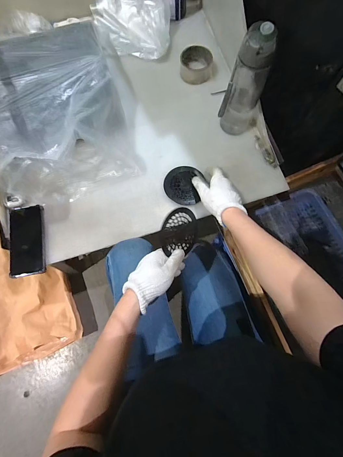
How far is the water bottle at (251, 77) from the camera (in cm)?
55.5
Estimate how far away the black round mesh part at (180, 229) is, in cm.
48.2
